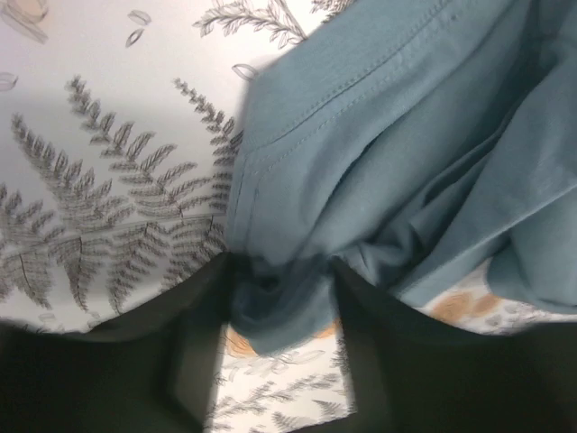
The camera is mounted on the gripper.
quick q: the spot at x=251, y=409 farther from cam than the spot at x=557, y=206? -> yes
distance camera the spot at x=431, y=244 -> From the look of it, the spot at x=431, y=244 is 14.4 cm from the camera.
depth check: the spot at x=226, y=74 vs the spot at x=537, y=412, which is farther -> Of the spot at x=226, y=74 and the spot at x=537, y=412, the one with the larger depth is the spot at x=226, y=74.
